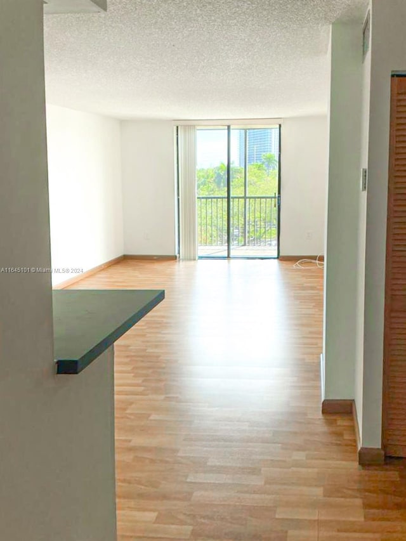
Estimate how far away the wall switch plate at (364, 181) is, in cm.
302.7
